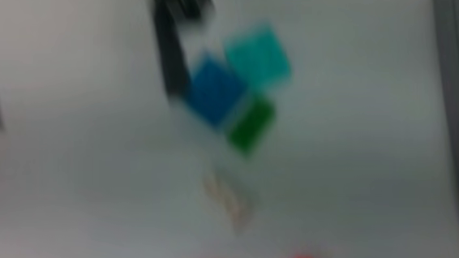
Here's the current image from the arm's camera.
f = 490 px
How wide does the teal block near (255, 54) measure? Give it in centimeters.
approx. 3.5 centimeters

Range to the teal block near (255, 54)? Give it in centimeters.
approx. 31.0 centimeters

